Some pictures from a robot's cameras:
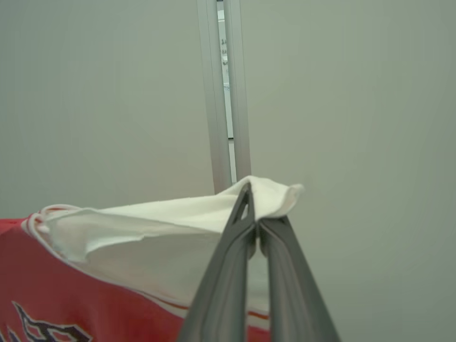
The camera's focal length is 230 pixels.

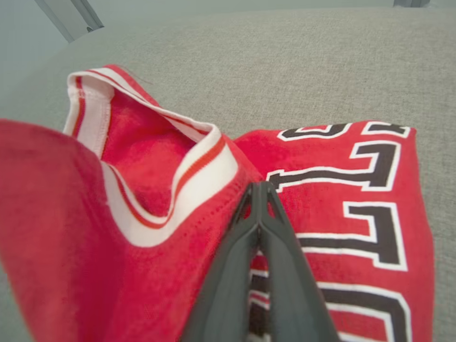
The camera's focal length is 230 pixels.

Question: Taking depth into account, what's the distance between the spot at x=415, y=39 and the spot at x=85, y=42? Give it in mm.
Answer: 488 mm

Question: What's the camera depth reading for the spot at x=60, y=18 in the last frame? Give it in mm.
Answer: 699 mm

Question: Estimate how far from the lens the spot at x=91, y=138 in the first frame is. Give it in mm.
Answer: 411 mm

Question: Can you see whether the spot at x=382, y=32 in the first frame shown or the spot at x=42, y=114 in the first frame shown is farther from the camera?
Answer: the spot at x=42, y=114 in the first frame shown

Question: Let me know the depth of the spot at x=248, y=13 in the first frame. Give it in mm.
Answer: 351 mm

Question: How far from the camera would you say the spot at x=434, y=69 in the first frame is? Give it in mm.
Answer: 315 mm

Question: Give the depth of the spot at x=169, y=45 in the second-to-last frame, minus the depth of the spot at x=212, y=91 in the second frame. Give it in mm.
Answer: 153 mm

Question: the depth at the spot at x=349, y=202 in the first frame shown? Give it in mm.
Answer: 366 mm

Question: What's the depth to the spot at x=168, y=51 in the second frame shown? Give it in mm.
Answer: 296 mm

